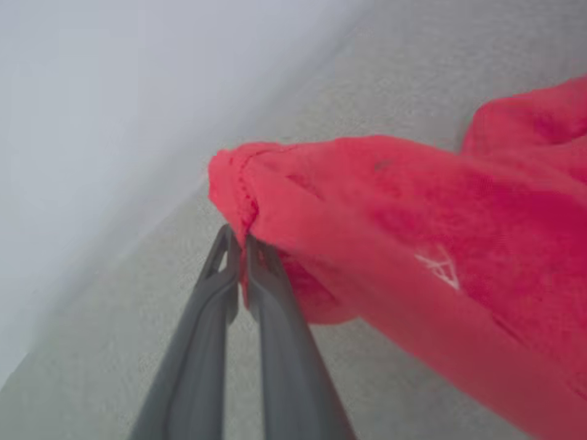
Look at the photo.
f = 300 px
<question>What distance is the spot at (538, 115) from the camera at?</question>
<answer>17.1 centimetres</answer>
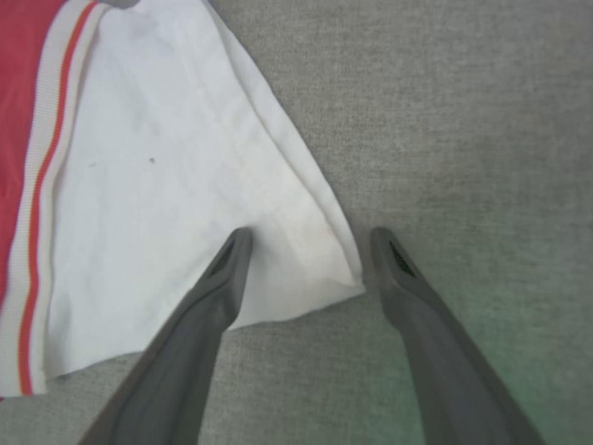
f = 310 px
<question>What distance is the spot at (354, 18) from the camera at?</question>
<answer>10.1 centimetres</answer>
